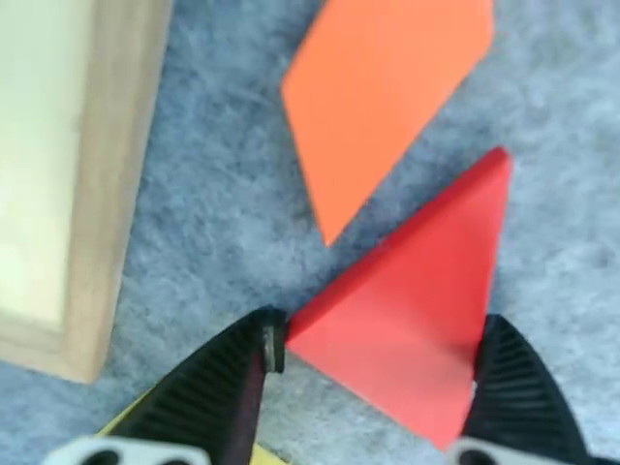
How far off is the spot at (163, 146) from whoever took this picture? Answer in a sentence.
In this image, the depth of the spot at (163, 146) is roughly 3.6 inches.

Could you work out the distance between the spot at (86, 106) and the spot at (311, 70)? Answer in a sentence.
As the crow flies, the spot at (86, 106) to the spot at (311, 70) is 1.7 inches.

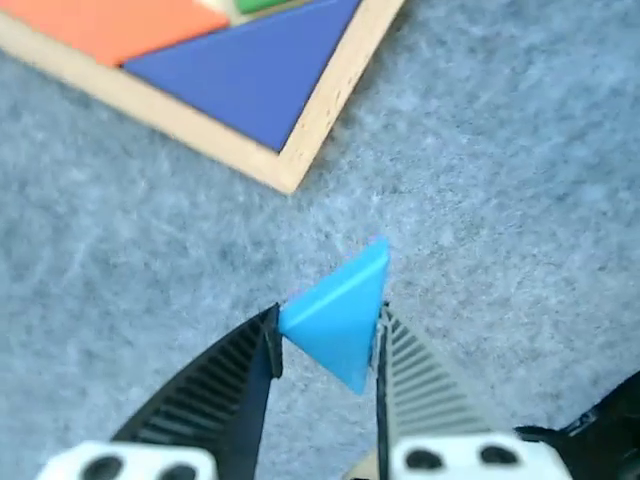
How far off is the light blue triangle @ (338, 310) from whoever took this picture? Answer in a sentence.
In this image, the depth of the light blue triangle @ (338, 310) is roughly 4.6 inches.

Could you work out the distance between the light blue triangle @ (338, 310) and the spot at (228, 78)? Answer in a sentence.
As the crow flies, the light blue triangle @ (338, 310) to the spot at (228, 78) is 2.7 inches.

